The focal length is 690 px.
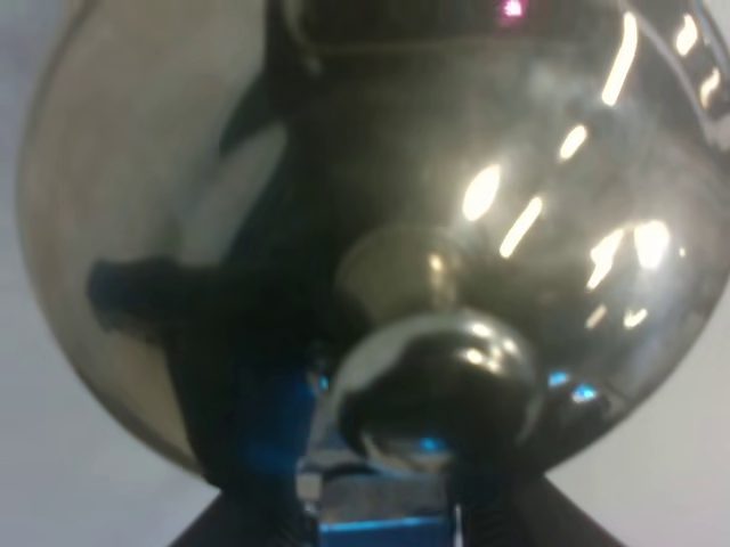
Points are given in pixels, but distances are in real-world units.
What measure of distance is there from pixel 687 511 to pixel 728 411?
0.05 m

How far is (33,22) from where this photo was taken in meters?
0.16

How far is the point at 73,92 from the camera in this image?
0.517ft

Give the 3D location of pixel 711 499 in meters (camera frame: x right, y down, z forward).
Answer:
(0.129, 0.085, 0.259)

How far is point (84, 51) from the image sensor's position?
0.16 metres

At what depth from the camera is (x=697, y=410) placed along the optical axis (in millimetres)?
236

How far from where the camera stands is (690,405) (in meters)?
0.23

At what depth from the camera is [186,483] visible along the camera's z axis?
226mm

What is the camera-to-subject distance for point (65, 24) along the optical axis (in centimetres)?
15.6

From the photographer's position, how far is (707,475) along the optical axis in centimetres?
25.2

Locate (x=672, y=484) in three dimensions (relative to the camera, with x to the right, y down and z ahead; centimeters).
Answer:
(11.1, 7.8, 25.3)

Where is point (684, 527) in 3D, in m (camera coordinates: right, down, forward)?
(0.122, 0.098, 0.266)

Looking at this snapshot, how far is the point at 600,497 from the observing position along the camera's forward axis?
9.96 inches
